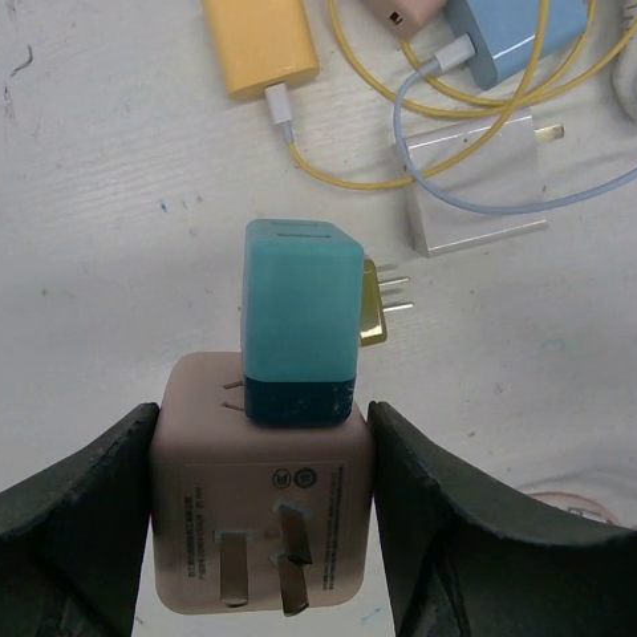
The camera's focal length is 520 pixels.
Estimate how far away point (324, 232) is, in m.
0.122
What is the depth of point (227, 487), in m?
0.120
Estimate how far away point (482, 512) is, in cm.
7.2
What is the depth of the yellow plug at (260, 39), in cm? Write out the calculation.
Real size ≈ 3.9 cm
Edge pixels: (217, 52), (308, 27)
Size in pixels = sqrt((308 - 217)^2 + (52 - 27)^2) = 94 px
Depth = focal length * real size / size in pixels = 520 * 3.9 / 94 = 21.6 cm
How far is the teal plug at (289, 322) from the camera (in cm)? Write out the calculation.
Real size ≈ 2.6 cm
Edge pixels: (242, 321), (358, 325)
Size in pixels = sqrt((358 - 242)^2 + (325 - 321)^2) = 116 px
Depth = focal length * real size / size in pixels = 520 * 2.6 / 116 = 11.7 cm
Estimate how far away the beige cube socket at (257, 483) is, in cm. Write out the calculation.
Real size ≈ 5.2 cm
Edge pixels: (151, 482), (370, 485)
Size in pixels = sqrt((370 - 151)^2 + (485 - 482)^2) = 219 px
Depth = focal length * real size / size in pixels = 520 * 5.2 / 219 = 12.3 cm
